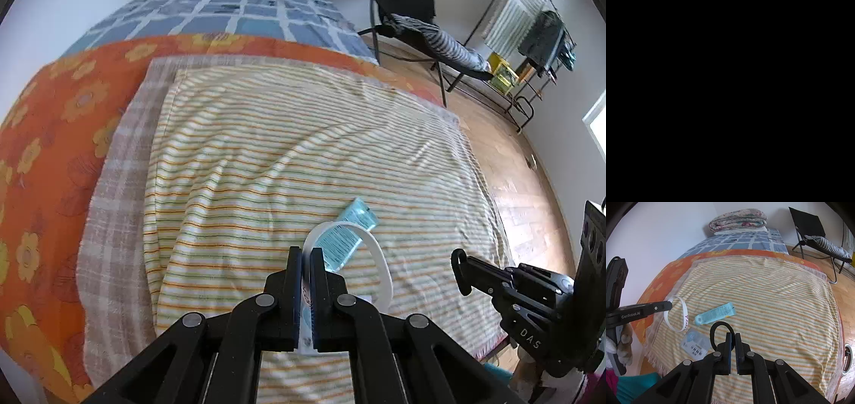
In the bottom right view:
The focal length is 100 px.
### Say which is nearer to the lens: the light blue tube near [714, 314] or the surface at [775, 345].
Of the light blue tube near [714, 314] and the surface at [775, 345], the shallower in depth is the surface at [775, 345].

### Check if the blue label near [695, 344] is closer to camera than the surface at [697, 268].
Yes.

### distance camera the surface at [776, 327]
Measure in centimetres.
The surface at [776, 327] appears at a camera distance of 19 cm.

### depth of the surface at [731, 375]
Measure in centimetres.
The distance from the camera to the surface at [731, 375] is 16 cm.

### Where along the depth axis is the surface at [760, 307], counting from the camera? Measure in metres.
The distance between the lens and the surface at [760, 307] is 0.23 m.

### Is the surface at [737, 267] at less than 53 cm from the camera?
Yes.

